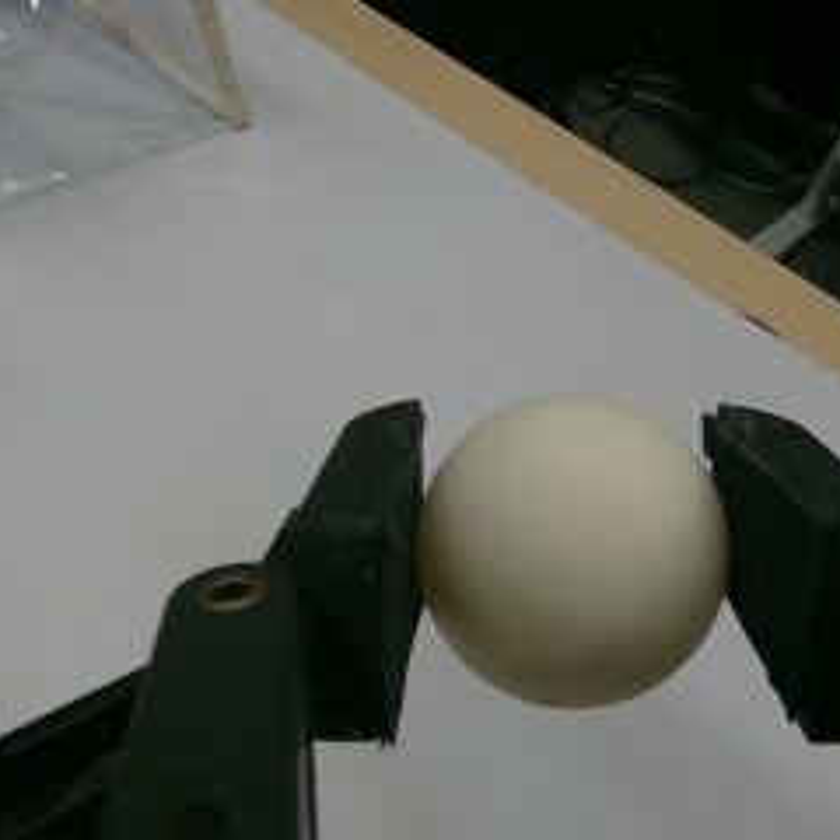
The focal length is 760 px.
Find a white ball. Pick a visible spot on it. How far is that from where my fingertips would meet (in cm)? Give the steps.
Where the fingertips would meet: at (566, 463), depth ~ 11.2 cm
White ball: at (572, 516), depth ~ 8.2 cm
Forward = object depth - fingertip depth = 8.2 - 11.2 = -3.0 cm
Right of the fingertips ~ -0.2 cm
Down from the fingertips ~ 0.4 cm
Straight-line distance = sqrt(forward**2 + right**2 + down**2) = sqrt((-3.0)**2 + (-0.2)**2 + 0.4**2) = 3.0 cm
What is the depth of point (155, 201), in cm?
35.5
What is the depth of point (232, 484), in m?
0.271
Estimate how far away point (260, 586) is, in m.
0.068
